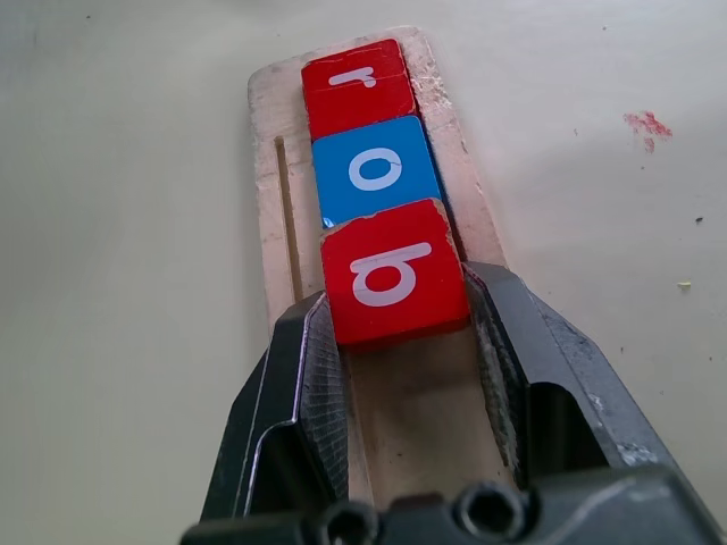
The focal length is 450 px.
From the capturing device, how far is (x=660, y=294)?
10.5cm

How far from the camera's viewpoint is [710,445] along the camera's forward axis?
0.092m

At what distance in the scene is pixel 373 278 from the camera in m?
0.099

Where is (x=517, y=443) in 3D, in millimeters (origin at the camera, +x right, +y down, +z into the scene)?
(24, 26, 67)

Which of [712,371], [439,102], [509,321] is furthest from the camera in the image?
[439,102]

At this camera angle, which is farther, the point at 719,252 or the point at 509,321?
the point at 719,252

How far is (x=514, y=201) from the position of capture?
0.121m

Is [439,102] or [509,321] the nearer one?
[509,321]

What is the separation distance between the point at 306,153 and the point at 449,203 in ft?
0.149

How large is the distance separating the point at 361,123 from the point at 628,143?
0.073 meters

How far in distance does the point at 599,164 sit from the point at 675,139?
0.070ft

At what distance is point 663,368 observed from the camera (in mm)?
99

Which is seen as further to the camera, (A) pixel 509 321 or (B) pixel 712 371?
(B) pixel 712 371

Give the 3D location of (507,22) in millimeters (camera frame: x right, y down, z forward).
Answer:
(48, -80, 142)

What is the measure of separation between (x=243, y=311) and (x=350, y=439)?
0.045m

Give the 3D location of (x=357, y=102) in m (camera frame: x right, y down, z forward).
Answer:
(0.000, -0.050, 0.131)

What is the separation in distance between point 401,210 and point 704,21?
0.117 meters

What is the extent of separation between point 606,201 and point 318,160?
3.04 inches

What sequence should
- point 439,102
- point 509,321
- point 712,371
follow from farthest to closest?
point 439,102
point 712,371
point 509,321

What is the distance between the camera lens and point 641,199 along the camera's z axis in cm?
11.5

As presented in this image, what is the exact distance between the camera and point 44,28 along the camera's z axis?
0.189 m

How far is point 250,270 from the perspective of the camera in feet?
0.418

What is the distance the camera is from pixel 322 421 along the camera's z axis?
2.82 inches
